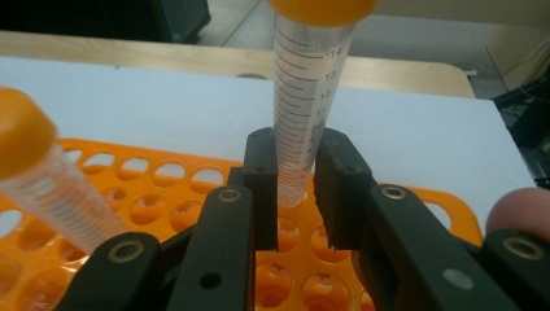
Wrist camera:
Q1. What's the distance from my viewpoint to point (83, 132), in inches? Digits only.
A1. 10.0

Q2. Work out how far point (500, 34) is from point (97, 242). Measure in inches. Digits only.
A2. 79.1

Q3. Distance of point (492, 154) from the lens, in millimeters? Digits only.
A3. 216

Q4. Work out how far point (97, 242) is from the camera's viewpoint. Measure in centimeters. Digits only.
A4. 8.8

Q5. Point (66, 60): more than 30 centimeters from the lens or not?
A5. Yes.

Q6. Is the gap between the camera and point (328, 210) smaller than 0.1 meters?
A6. Yes.

